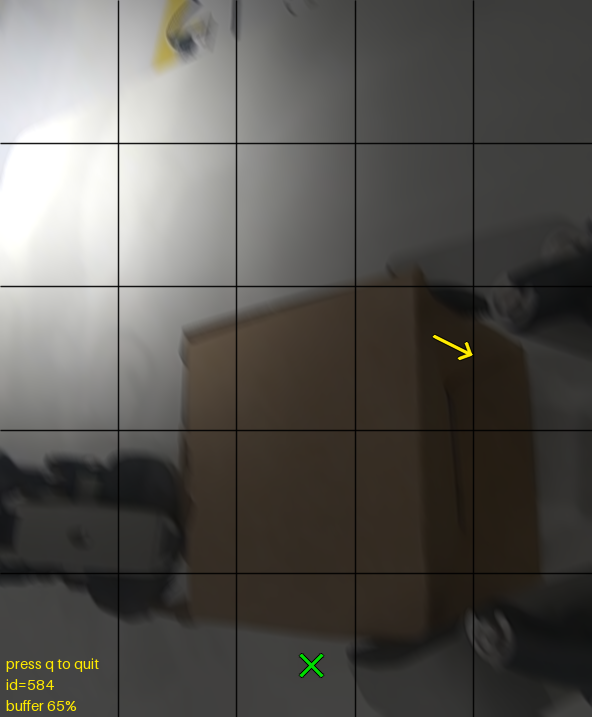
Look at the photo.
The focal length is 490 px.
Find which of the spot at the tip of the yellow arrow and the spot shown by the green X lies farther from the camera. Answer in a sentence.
The more distant is the spot shown by the green X.

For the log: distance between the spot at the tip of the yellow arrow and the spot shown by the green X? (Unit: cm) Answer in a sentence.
It's about 15.8 centimetres.

